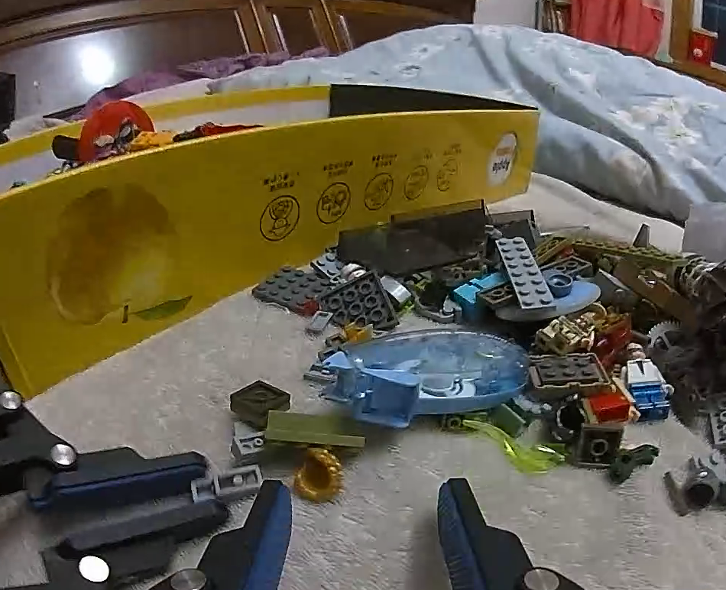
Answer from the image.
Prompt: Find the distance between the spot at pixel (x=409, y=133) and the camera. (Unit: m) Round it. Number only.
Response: 0.29

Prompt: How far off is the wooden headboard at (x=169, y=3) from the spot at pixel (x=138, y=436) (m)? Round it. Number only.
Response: 1.23

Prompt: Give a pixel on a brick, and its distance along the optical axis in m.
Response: (x=230, y=484), 0.14 m

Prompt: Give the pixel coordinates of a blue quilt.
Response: (x=696, y=118)

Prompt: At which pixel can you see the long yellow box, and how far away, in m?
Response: (x=230, y=217), 0.22 m

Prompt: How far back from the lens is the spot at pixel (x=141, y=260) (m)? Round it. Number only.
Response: 0.20

